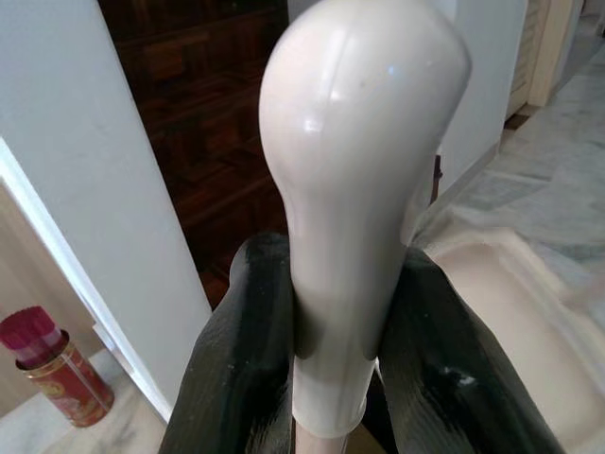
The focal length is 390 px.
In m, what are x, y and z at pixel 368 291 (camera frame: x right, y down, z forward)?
(0.011, 0.012, 0.069)

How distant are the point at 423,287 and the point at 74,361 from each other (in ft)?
3.220

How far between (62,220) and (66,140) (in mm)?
99

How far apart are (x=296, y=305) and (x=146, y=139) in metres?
0.499

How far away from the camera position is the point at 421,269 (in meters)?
0.073

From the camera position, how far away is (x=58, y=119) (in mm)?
423

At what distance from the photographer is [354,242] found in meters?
0.062

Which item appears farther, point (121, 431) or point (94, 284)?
point (121, 431)

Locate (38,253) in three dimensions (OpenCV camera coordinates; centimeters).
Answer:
(-63.4, 6.0, 89.5)

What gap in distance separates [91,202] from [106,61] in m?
0.171

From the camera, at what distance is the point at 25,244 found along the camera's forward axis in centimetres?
87.2

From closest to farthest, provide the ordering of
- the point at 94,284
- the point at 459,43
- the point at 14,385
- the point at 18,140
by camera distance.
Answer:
the point at 459,43, the point at 18,140, the point at 94,284, the point at 14,385

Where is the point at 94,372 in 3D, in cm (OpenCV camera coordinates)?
(-50.1, 34.0, 89.4)

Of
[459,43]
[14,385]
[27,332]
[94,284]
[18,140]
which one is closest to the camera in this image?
[459,43]

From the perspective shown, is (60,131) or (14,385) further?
(14,385)

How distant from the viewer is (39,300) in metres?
0.931

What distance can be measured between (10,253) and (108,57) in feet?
2.168

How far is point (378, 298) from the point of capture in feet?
0.235

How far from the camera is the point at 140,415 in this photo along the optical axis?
0.914 m

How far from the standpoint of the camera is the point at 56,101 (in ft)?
1.365

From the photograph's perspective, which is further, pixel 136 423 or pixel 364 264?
pixel 136 423

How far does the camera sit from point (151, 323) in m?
0.622

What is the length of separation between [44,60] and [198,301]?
0.424 meters
